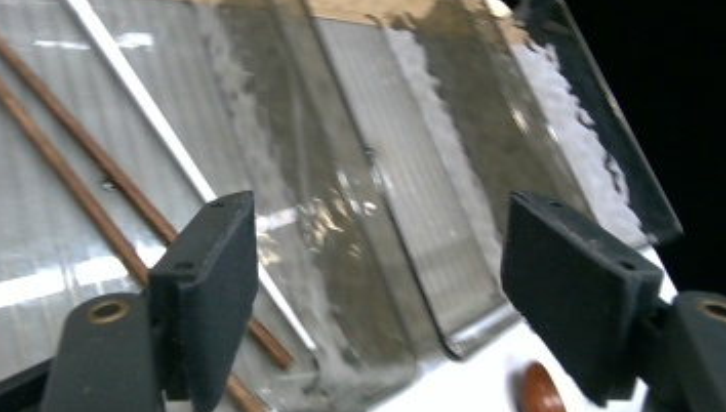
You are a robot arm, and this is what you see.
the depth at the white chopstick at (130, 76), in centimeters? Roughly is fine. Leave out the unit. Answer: 23
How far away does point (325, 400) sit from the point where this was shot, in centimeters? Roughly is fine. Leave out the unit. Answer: 19
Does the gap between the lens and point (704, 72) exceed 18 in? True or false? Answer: true
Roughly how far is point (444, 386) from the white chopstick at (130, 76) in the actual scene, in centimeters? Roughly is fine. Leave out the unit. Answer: 26
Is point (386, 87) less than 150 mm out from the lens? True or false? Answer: false
